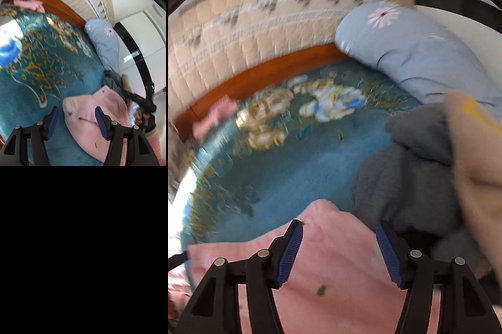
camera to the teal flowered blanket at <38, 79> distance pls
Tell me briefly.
The camera is 129 millimeters from the teal flowered blanket at <38, 79>.
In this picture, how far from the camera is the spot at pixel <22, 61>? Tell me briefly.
Depth: 110 millimeters.
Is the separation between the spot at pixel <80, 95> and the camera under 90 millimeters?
no
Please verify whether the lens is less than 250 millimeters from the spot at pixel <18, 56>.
yes
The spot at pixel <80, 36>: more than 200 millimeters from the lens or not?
yes
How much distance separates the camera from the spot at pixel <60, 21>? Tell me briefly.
Around 411 millimeters.
